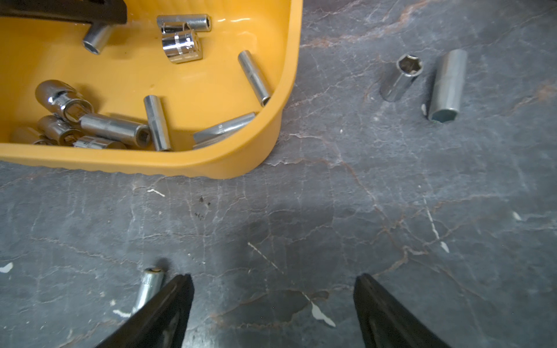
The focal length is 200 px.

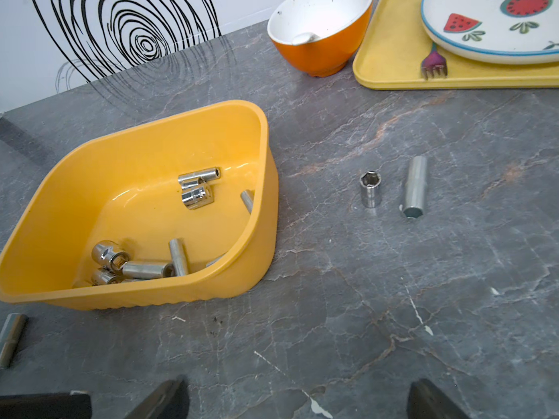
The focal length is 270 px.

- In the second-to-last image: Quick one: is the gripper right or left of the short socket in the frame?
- right
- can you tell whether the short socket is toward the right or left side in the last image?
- right
